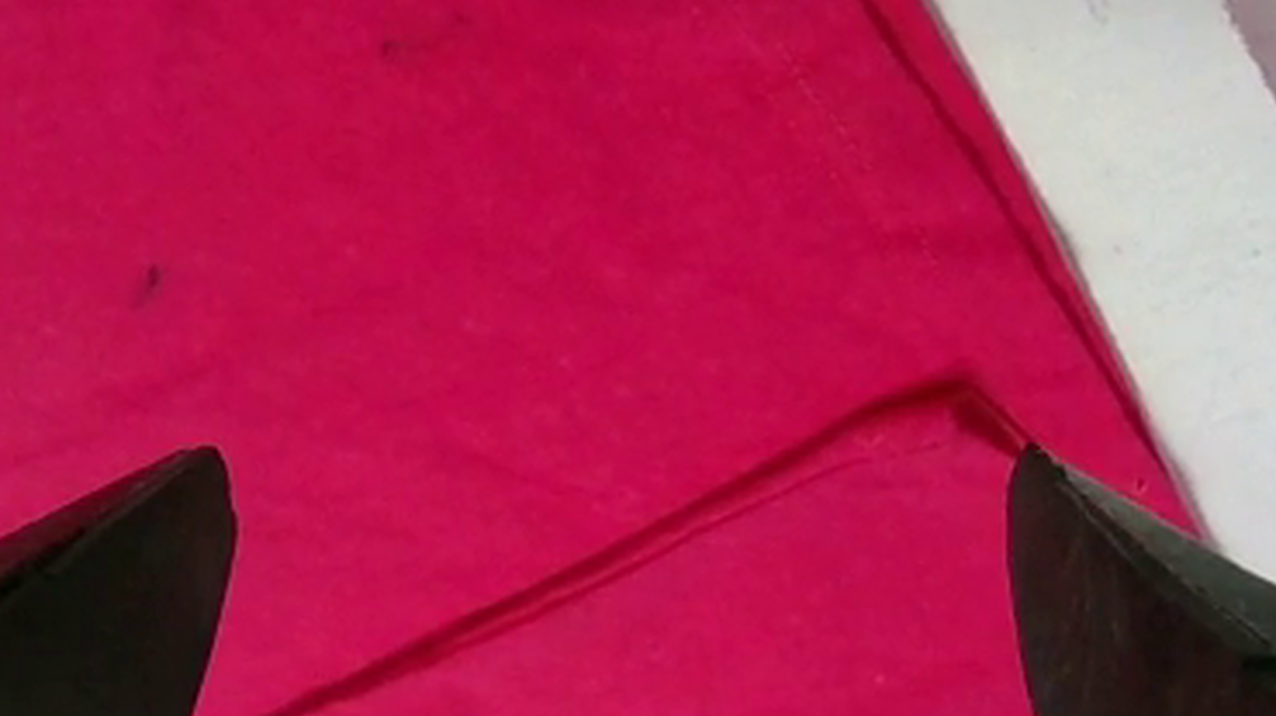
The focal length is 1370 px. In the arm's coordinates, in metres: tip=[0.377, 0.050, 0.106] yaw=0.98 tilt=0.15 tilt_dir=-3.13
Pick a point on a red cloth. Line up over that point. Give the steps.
Red cloth: pixel (292, 5)
Going straight down, the gripper lands at: (683, 36)
Offset right in the picture ≈ -0.063 m
Offset up in the picture ≈ 0.004 m
Picture right, in the arm's axes = (cos(yaw), sin(yaw)) = (cos(0.98), sin(0.98)) = (0.557, 0.830)
Picture up, in the arm's axes = (-sin(yaw), cos(yaw)) = (-0.830, 0.557)
Move = offset right × picture right + offset up × picture up = -0.063 × (0.557, 0.830) + 0.004 × (-0.830, 0.557) = (-0.038, -0.050) m
Goal = tip + move = (0.377, 0.050) + (-0.038, -0.050) = (0.339, 0.000) m
Distance to move = √((-0.038)² + (-0.050)²) = 0.063 m
Lined up already (within 0.02 m)? 0.063 ≥ 0.02, so no
